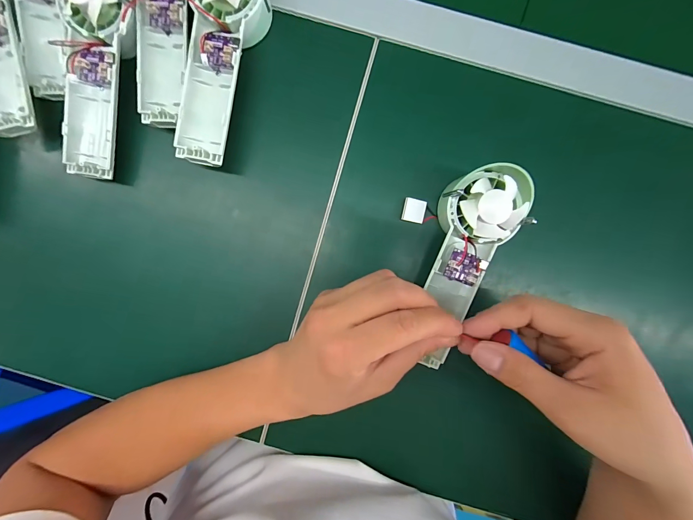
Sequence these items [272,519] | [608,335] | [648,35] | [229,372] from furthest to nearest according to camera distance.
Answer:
[648,35] > [229,372] > [272,519] > [608,335]

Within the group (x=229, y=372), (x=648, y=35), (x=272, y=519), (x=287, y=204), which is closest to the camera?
(x=272, y=519)

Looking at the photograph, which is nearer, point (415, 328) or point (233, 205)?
point (415, 328)

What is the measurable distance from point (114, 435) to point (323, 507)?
0.17 metres

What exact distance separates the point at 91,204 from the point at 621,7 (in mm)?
1256

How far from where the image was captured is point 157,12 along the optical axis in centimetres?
26.3

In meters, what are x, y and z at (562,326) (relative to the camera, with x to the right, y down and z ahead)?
(0.126, 0.039, 0.183)

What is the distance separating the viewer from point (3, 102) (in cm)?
27.8

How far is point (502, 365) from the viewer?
7.39 inches

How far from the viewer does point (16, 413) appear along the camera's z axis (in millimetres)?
675

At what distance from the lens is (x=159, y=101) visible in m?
0.28

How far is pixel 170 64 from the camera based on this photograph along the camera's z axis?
27.6 centimetres

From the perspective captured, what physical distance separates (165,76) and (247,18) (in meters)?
0.09

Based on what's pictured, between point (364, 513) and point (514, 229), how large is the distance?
260 mm

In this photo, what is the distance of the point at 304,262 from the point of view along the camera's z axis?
292mm

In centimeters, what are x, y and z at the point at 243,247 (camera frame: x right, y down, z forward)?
(-9.7, -1.2, 29.4)

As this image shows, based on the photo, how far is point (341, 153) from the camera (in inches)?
11.45

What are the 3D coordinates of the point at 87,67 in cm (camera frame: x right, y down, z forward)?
(-22.0, -16.3, 26.6)

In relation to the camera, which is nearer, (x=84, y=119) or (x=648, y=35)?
(x=84, y=119)

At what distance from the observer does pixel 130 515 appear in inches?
17.08

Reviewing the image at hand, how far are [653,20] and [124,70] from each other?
1.14 metres

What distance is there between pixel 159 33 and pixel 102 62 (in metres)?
0.05
